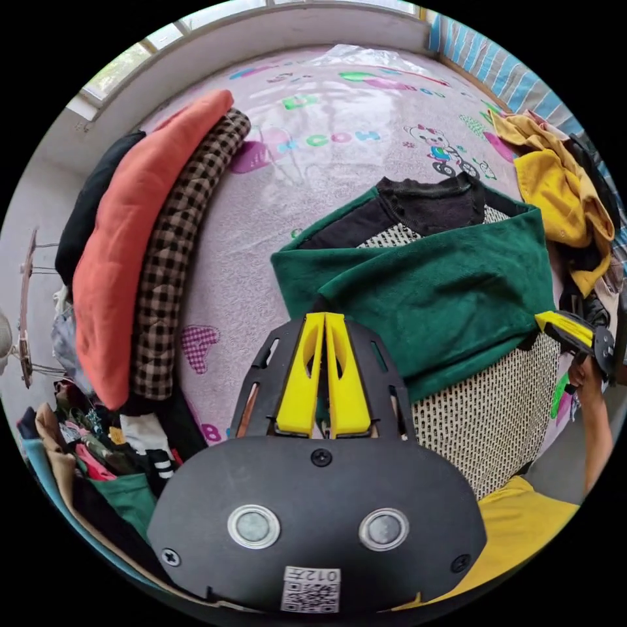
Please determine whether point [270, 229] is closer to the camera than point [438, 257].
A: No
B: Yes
A
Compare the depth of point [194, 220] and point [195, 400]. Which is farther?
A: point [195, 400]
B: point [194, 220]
A
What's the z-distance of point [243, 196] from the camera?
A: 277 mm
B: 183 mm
A
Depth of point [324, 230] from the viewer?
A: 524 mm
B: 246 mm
B
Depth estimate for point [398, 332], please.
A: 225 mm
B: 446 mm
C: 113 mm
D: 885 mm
A
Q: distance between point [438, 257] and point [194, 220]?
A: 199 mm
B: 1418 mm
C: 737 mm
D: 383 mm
D
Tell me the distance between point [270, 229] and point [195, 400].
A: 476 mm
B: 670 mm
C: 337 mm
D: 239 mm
C
